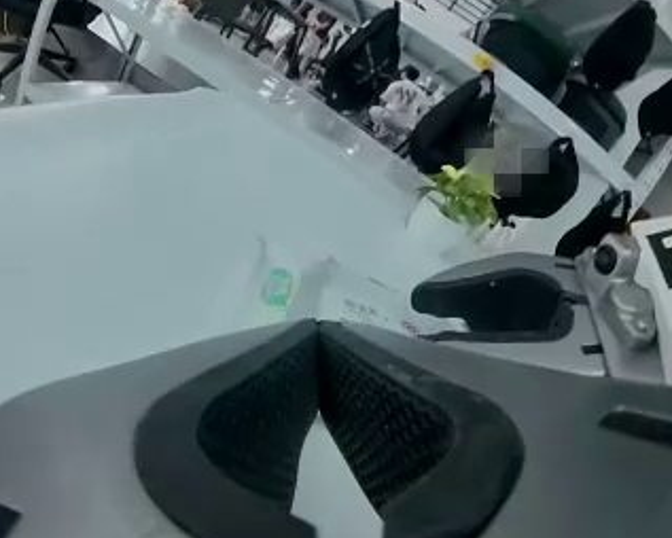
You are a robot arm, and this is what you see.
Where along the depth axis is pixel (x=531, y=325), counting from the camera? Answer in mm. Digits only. 204
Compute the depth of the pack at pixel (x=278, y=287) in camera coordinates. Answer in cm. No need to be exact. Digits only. 21
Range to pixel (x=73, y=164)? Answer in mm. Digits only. 192
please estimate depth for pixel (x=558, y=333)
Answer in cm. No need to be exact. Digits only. 16
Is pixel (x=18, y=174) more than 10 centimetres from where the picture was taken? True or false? True.
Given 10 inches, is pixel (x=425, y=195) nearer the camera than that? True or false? False.
